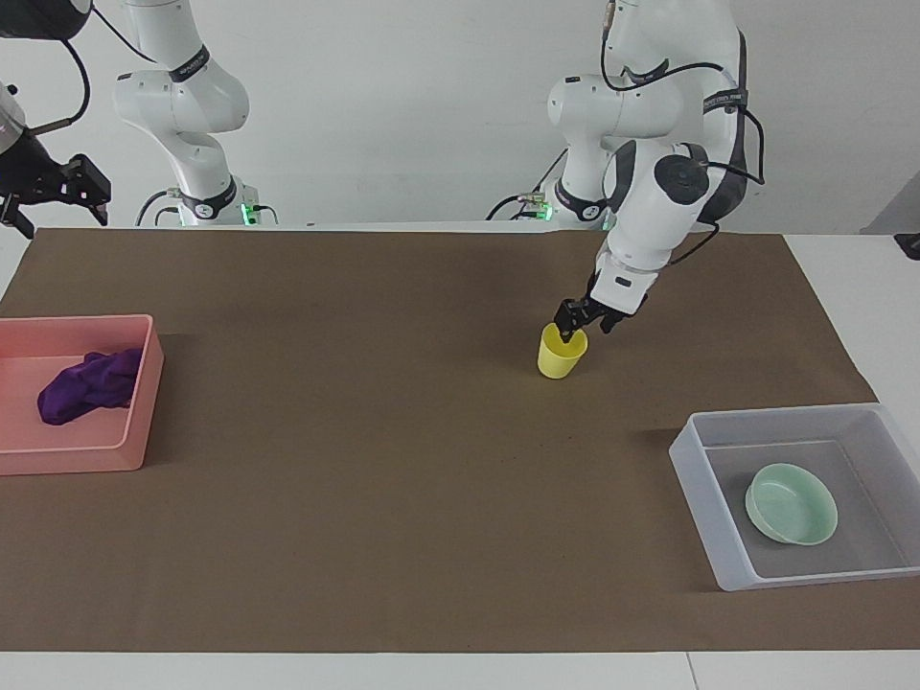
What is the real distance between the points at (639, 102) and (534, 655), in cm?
95.5
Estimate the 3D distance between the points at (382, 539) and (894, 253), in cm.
124.9
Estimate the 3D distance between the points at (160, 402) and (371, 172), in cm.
113.6
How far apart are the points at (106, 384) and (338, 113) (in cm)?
108.8
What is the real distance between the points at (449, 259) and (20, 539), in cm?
87.5
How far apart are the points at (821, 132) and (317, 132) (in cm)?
155.0
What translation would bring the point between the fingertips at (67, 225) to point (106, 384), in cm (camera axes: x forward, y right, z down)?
20.7, -5.0, 21.5
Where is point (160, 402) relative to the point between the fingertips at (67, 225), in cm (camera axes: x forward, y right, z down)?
24.7, 2.1, 24.8
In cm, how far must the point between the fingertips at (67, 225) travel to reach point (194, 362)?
35.6
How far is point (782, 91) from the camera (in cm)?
168.9
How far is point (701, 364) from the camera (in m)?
1.056
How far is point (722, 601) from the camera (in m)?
0.824
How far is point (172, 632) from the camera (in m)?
0.790
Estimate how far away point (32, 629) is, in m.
0.790
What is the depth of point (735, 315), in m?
1.131
